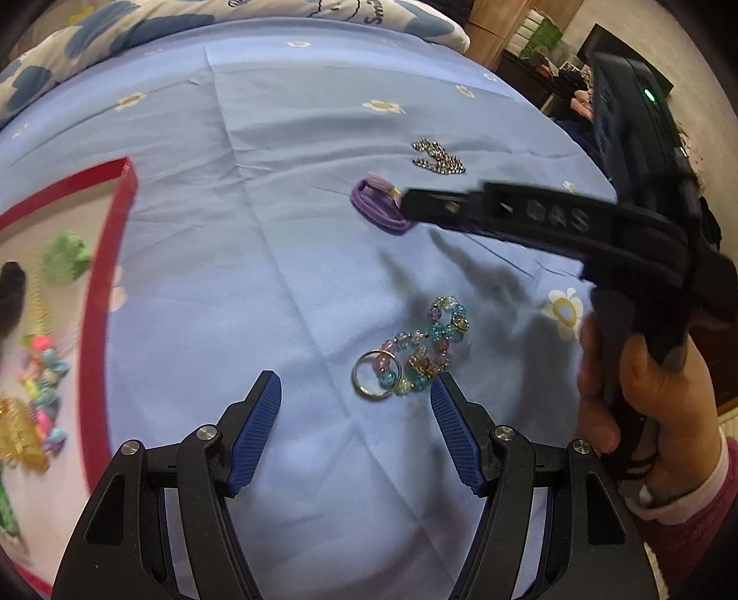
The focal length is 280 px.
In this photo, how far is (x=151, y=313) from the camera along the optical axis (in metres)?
0.125

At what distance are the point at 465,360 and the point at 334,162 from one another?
0.179 m

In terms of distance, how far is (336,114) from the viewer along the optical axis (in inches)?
9.76

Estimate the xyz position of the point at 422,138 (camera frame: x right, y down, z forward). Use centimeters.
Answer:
(7.3, -18.3, 27.1)

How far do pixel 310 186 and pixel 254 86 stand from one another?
205 millimetres

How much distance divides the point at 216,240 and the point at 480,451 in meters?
0.169

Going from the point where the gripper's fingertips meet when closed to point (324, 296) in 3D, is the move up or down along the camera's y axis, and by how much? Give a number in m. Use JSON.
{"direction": "up", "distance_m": 0.039}

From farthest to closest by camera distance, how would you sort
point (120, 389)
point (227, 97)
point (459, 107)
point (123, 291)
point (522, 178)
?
1. point (459, 107)
2. point (522, 178)
3. point (227, 97)
4. point (123, 291)
5. point (120, 389)

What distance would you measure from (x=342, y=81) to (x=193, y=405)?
0.404 metres

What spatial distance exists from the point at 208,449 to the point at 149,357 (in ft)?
0.260

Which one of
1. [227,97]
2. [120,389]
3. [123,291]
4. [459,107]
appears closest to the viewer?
[120,389]

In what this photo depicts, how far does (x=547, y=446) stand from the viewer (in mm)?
68

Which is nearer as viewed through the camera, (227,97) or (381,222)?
(381,222)

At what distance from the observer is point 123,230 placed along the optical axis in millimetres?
139

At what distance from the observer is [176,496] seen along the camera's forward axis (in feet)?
0.285

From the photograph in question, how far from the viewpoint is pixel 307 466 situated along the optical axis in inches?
4.34

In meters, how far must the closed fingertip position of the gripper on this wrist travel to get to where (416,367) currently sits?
0.035

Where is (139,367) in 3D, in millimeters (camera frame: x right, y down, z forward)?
(-109, 32, 110)

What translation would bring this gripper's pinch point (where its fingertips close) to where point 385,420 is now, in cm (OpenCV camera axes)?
(1.5, 2.1, -0.1)

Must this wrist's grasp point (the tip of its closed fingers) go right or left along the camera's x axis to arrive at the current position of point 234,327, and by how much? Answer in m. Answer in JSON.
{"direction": "left", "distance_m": 0.061}

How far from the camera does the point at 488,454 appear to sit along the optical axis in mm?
67

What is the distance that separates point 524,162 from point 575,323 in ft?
0.897

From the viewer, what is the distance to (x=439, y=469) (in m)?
0.119

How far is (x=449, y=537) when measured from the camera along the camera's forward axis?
0.098m

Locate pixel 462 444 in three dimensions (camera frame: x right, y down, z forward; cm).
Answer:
(3.4, 4.5, 7.9)

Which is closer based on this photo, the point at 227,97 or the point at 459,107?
the point at 227,97

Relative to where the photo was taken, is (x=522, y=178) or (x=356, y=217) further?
(x=522, y=178)
